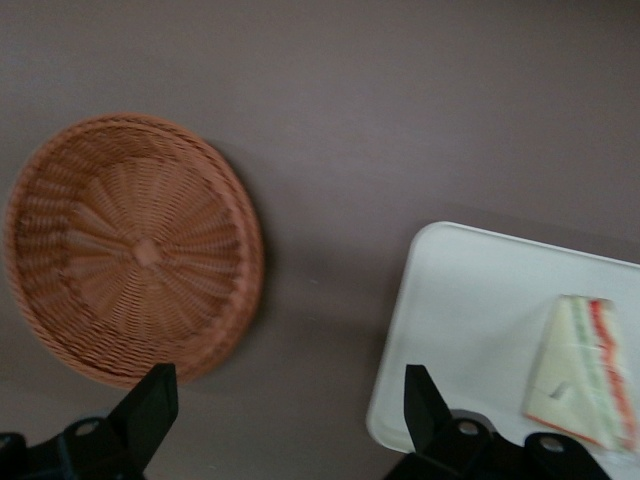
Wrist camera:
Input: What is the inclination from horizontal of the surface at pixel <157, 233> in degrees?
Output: roughly 1 deg
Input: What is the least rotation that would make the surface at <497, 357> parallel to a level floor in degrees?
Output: roughly 1 deg
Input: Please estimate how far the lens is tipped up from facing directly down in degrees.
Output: roughly 10 deg
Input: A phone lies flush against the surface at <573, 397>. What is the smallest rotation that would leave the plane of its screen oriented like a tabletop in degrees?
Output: roughly 2 deg
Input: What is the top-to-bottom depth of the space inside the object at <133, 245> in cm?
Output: roughly 5 cm
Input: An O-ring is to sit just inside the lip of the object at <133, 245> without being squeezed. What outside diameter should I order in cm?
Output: roughly 27 cm
